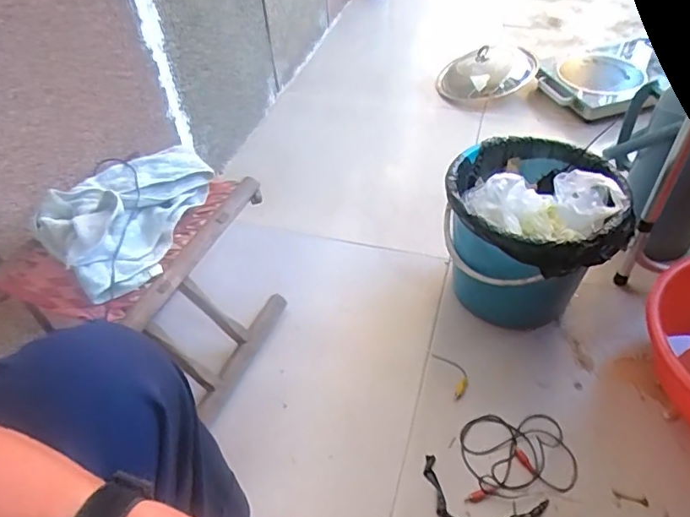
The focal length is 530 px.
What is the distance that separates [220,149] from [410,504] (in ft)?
2.92

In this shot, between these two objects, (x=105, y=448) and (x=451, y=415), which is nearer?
(x=105, y=448)

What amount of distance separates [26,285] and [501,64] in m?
1.20

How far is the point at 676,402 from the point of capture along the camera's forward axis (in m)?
0.81

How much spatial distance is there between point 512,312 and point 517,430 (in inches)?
7.84

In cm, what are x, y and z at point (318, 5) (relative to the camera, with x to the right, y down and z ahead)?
(-7.2, -69.8, 147.4)

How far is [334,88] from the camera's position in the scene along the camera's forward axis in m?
1.56

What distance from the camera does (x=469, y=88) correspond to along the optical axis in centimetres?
141.3

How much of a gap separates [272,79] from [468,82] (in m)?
0.51

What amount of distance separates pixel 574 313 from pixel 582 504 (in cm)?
33.0

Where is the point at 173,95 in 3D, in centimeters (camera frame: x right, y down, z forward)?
(-34.8, -33.2, 108.3)

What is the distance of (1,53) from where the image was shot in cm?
77.0

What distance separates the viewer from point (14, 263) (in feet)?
2.36

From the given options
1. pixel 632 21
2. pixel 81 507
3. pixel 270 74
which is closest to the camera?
pixel 81 507

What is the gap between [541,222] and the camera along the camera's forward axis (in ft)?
2.69

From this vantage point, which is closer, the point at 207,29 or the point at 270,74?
the point at 207,29

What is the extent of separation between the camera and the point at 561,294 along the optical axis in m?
0.89

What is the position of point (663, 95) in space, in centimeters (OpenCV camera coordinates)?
(52.4, -26.9, 88.2)

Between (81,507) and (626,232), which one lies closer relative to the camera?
(81,507)

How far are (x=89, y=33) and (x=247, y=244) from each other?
1.544 feet

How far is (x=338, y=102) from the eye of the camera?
156.1cm

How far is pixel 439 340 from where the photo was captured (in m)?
0.93

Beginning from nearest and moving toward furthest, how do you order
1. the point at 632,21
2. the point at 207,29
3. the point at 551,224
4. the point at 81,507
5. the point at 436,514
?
the point at 81,507
the point at 436,514
the point at 551,224
the point at 207,29
the point at 632,21
